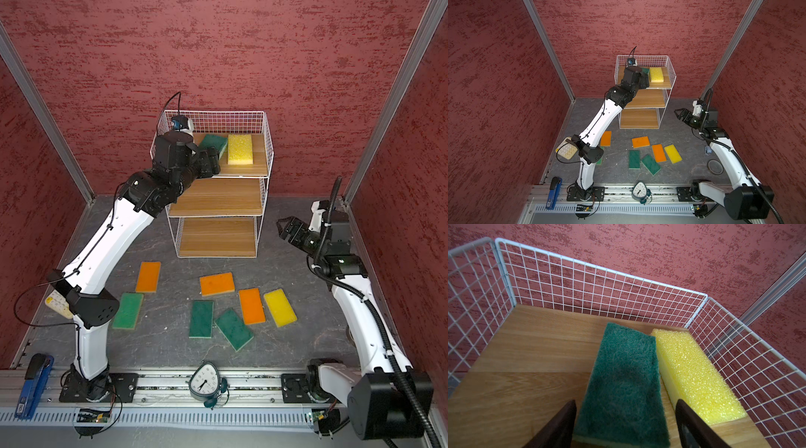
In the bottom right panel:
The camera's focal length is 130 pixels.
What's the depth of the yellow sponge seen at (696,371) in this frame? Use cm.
It's 14.9 cm away.
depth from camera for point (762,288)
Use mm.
I'd say 457 mm.
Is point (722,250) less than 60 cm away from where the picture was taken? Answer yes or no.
yes
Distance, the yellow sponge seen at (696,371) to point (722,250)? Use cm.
I get 34.4 cm.
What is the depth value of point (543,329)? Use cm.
It's about 15.2 cm away.
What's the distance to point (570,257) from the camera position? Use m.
Around 0.272 m.
